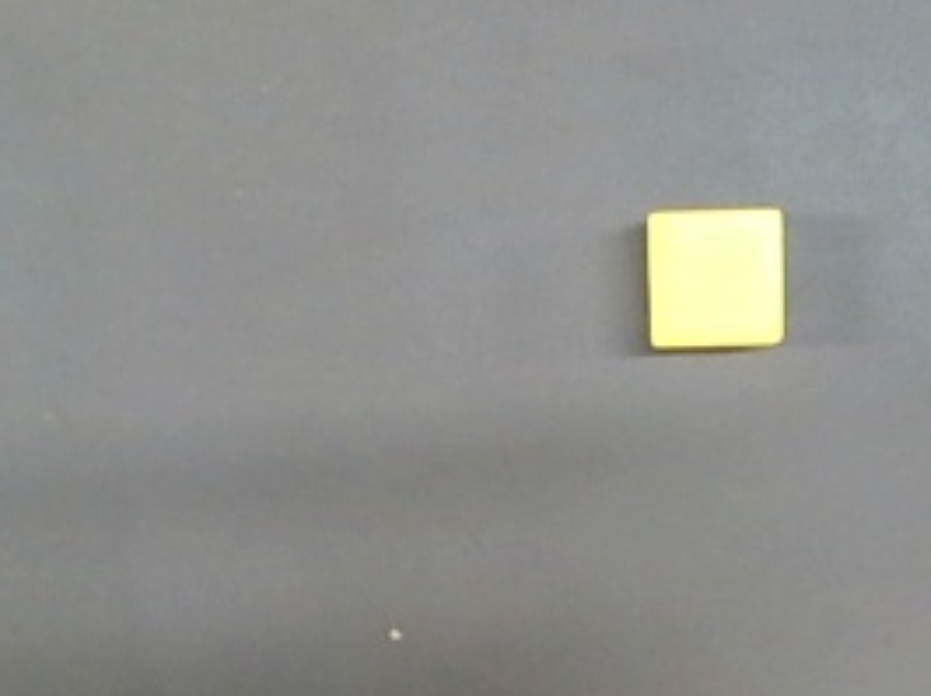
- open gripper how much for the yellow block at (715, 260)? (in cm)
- 4.9 centimeters.
